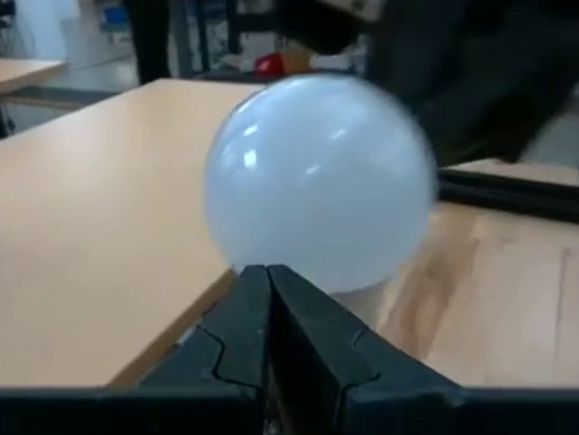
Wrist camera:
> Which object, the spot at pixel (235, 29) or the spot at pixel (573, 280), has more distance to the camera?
spot at pixel (235, 29)
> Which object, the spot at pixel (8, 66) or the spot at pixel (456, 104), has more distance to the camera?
spot at pixel (8, 66)
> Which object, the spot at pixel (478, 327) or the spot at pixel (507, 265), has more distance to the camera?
spot at pixel (507, 265)
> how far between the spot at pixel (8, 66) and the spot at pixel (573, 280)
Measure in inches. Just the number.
66
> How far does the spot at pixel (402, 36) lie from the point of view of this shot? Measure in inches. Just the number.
7
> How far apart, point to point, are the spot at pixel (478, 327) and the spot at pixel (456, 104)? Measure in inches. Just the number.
14
